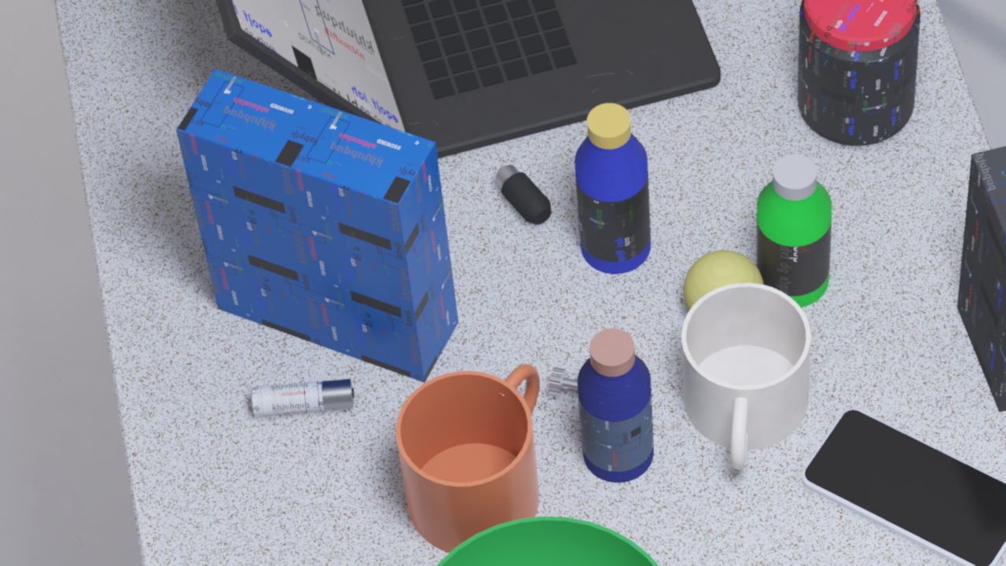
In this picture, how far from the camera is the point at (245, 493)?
about 7.4 feet
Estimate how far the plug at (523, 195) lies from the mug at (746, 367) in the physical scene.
about 0.7 feet
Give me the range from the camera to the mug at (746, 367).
about 7.5 feet
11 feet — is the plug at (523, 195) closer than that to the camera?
yes
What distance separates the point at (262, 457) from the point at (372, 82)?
about 1.0 feet
